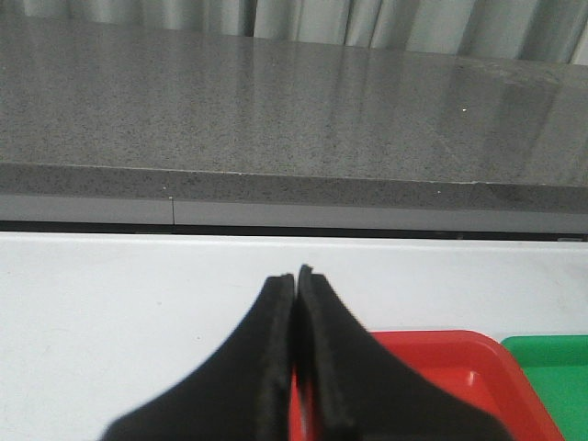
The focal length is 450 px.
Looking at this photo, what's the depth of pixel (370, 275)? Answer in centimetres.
~55.8 centimetres
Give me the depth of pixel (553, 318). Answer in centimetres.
~52.2 centimetres
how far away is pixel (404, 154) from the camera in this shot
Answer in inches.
~24.8 inches
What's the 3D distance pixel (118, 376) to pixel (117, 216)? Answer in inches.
~8.7 inches
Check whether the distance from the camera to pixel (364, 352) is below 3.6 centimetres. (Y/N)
N
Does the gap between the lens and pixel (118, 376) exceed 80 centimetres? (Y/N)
N
